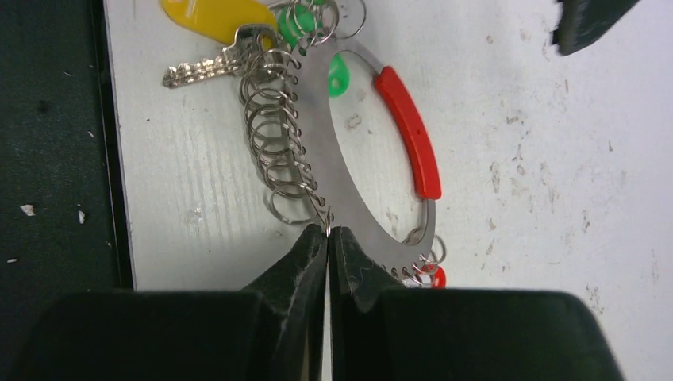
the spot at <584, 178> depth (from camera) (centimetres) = 31.0
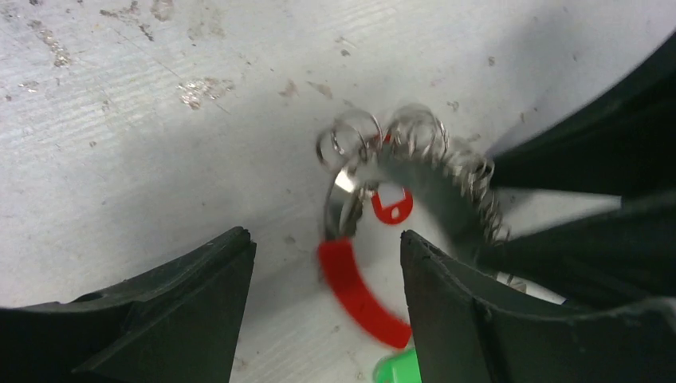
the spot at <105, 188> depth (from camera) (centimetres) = 12.8
